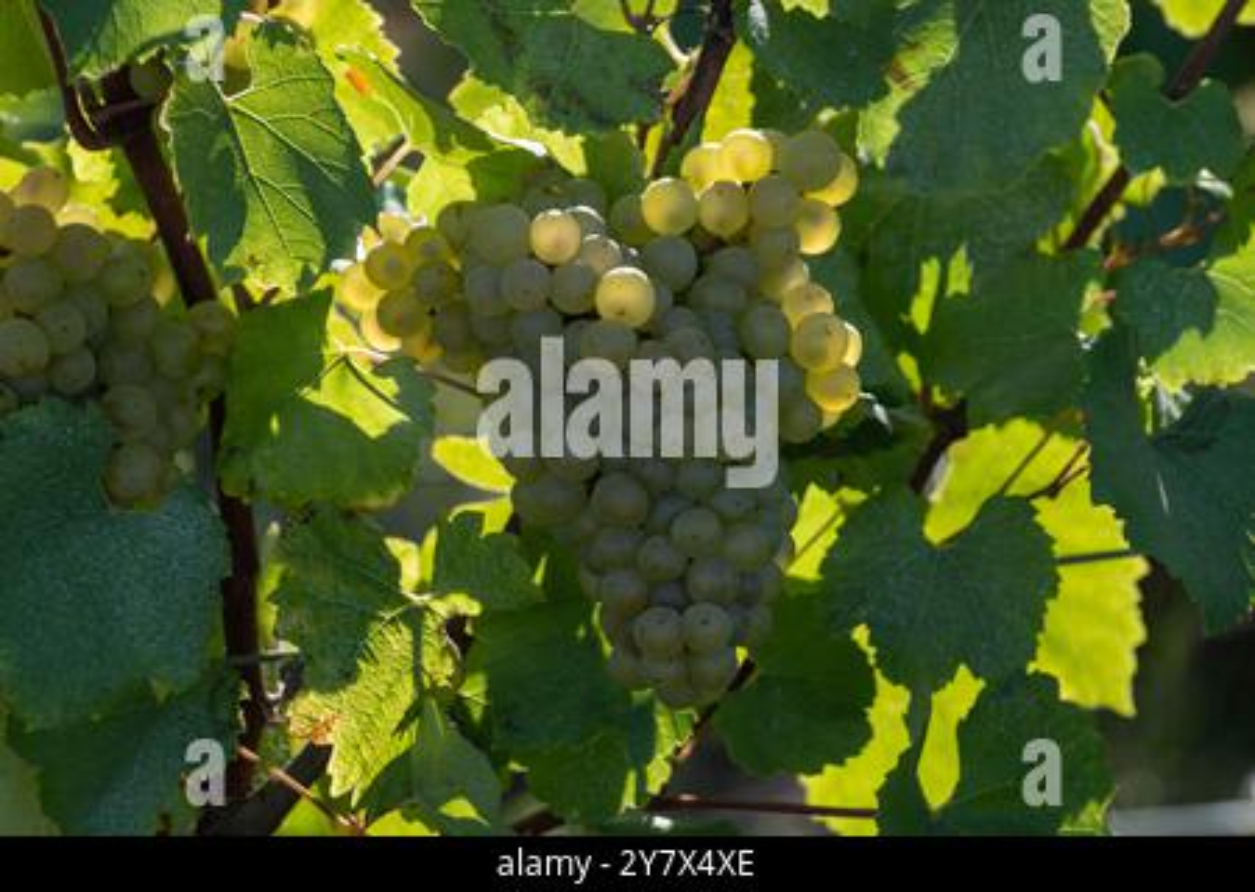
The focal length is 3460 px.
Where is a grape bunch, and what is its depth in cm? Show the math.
Position in the image: (642, 310)
Opposite edges: (592, 182), (720, 689)
Apparent size = sqrt((720 - 592)^2 + (689 - 182)^2) = 523 px
Real size: about 15.3 cm
Depth = focal length * real size / apparent size = 3460 * 15.3 / 523 = 101.2 cm
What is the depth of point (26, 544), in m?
1.007
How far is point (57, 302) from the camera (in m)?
1.025
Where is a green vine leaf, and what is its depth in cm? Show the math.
Position in the image: (271, 165)
Opposite edges: (252, 32), (294, 288)
Apparent size = sqrt((294 - 252)^2 + (288 - 32)^2) = 259 px
Real size: about 7.6 cm
Depth = focal length * real size / apparent size = 3460 * 7.6 / 259 = 101.5 cm
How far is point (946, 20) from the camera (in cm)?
102.4
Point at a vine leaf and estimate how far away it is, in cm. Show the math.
Position in the image: (1072, 528)
Opposite edges: (985, 427), (1133, 712)
Apparent size = sqrt((1133 - 985)^2 + (712 - 427)^2) = 321 px
Real size: about 11.6 cm
Depth = focal length * real size / apparent size = 3460 * 11.6 / 321 = 125.0 cm
